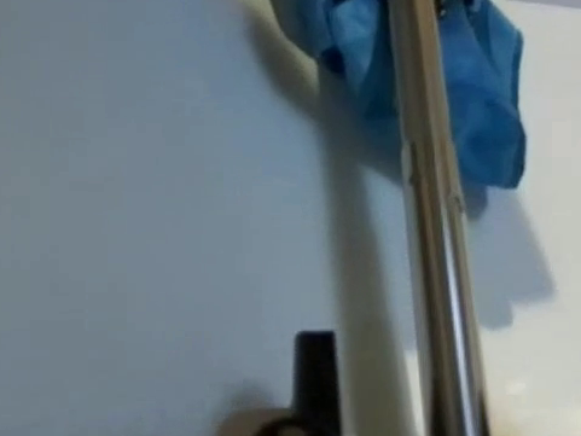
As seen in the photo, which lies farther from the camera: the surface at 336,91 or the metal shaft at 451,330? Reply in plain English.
The surface at 336,91 lies farther out.

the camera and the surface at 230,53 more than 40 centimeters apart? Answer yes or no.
no

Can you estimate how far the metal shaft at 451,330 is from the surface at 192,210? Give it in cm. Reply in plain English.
Somewhere around 7.4 centimeters.

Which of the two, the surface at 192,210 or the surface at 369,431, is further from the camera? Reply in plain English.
Farther: the surface at 192,210

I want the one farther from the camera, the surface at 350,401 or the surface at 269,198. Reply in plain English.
The surface at 269,198 lies farther out.

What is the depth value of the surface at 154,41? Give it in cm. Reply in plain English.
Roughly 25.3 centimeters.

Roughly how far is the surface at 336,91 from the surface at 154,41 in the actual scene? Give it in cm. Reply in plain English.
Around 5.3 centimeters, point to point.

